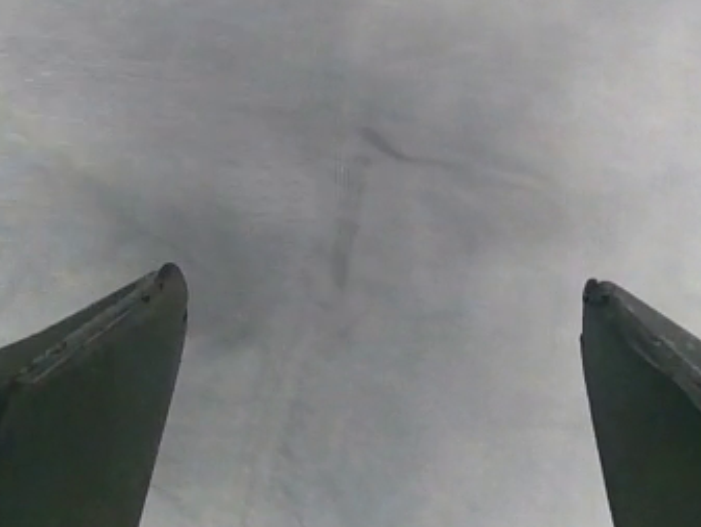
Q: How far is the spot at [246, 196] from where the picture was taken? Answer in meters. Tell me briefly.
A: 0.205 meters from the camera.
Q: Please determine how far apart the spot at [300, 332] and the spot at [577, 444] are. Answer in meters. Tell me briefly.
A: Best guess: 0.105 meters.
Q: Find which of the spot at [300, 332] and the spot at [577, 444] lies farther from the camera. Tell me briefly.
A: The spot at [577, 444] is farther.
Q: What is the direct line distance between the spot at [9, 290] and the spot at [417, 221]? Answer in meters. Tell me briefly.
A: Straight line: 0.102 meters.
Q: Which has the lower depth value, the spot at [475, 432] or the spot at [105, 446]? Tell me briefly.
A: The closer one is the spot at [105, 446].
